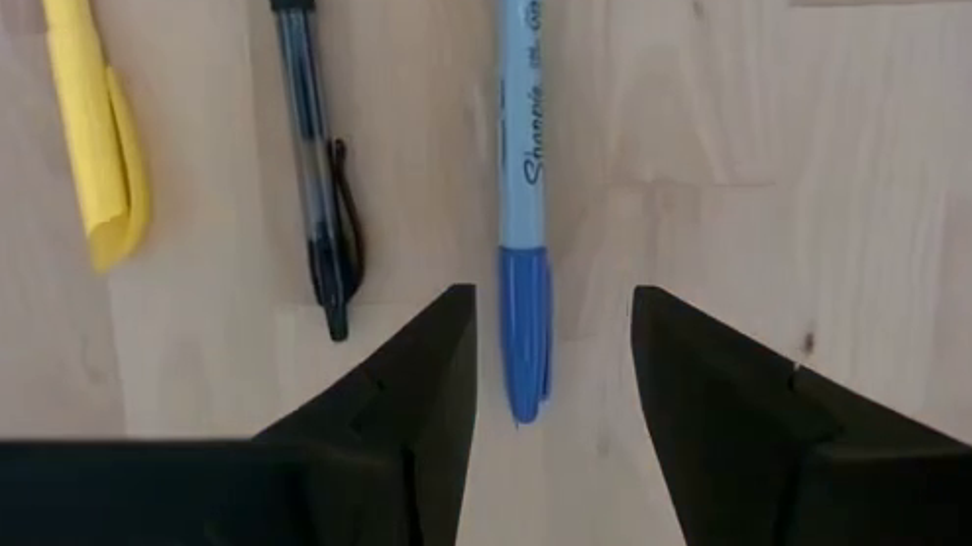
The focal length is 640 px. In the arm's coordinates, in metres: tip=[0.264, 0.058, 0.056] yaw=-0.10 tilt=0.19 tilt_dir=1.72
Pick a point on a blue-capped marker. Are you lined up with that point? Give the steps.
Blue-capped marker: pixel (523, 246)
Where the gripper would land: (541, 235)
Offset right in the picture ≈ -0.005 m
Offset up in the picture ≈ -0.003 m
Picture right, in the arm's axes = (cos(yaw), sin(yaw)) = (cos(-0.10), sin(-0.10)) = (0.995, -0.100)
Picture up, in the arm's axes = (-sin(yaw), cos(yaw)) = (0.100, 0.995)
Move = offset right × picture right + offset up × picture up = -0.005 × (0.995, -0.100) + (-0.003) × (0.100, 0.995) = (-0.005, -0.002) m
New position = tip + move = (0.264, 0.058) + (-0.005, -0.002) = (0.259, 0.056) m
Length of the move = √((-0.005)² + (-0.002)²) = 0.005 m
Lined up (within 0.02 m)? 0.005 < 0.02, so yes
